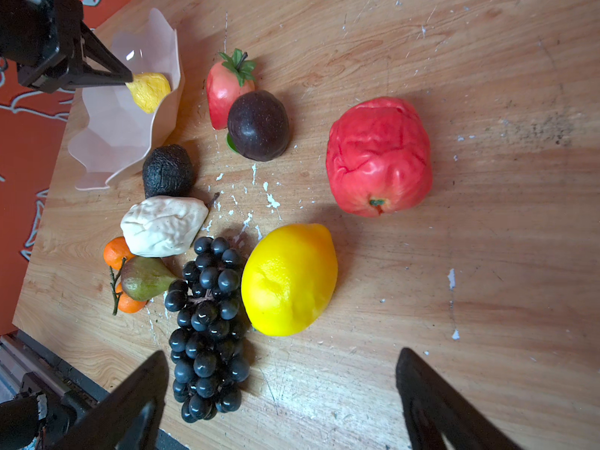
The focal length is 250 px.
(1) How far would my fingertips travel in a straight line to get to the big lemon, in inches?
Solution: The big lemon is located 3.0 in from the end effector's fingertips.
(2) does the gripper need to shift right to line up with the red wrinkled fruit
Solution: Yes.
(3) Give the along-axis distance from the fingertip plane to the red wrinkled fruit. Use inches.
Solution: The axial distance from the jaws to the red wrinkled fruit is 3.2 in.
